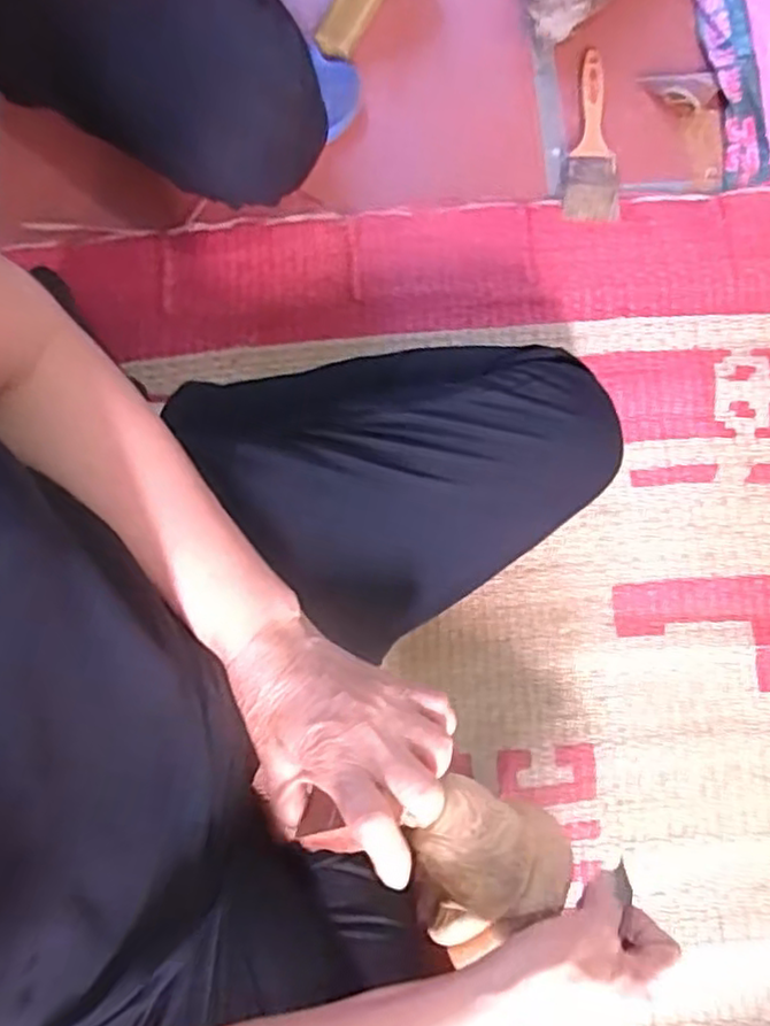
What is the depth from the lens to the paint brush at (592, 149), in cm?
68.7
